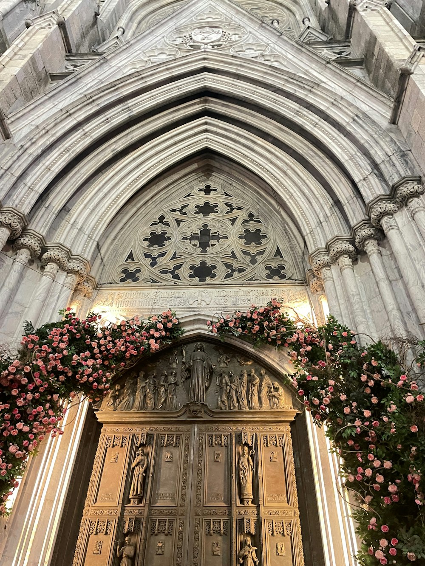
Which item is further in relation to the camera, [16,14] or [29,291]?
[16,14]

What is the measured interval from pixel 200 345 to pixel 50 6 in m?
9.96

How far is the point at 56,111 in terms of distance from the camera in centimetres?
757

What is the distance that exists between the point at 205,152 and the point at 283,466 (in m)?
6.80

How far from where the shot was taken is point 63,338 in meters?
5.06

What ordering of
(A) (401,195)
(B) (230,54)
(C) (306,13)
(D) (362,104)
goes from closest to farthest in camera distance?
(A) (401,195) < (D) (362,104) < (B) (230,54) < (C) (306,13)

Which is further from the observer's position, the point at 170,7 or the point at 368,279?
the point at 170,7

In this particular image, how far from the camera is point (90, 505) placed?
510 cm

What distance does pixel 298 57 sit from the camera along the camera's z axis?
27.8ft

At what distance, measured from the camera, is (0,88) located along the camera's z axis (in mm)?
6613

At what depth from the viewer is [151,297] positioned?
273 inches

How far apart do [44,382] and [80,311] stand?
1999 mm

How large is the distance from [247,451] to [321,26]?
11.7 meters

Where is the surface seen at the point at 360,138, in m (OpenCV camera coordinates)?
(2.46, -2.41, 6.58)

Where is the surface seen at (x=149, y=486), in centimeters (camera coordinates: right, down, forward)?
(-83, 268, 519)

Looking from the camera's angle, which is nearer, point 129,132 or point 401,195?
point 401,195

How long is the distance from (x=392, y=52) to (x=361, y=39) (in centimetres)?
157

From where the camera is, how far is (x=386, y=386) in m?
4.08

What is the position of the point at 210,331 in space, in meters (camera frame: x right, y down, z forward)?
(-0.03, 0.78, 6.34)

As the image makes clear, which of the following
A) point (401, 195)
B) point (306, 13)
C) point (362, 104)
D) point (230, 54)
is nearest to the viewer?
point (401, 195)

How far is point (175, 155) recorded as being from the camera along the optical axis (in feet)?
28.6

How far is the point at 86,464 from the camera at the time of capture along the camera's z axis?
17.8 ft

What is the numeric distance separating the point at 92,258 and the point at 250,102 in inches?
183
